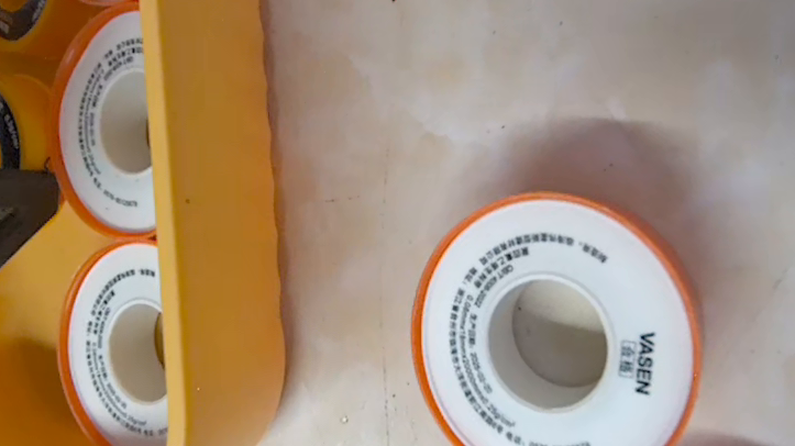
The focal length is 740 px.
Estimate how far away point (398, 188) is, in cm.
22.9
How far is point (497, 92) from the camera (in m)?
0.214
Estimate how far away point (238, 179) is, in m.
0.220
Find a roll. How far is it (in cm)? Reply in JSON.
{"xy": [552, 324], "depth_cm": 20.8}
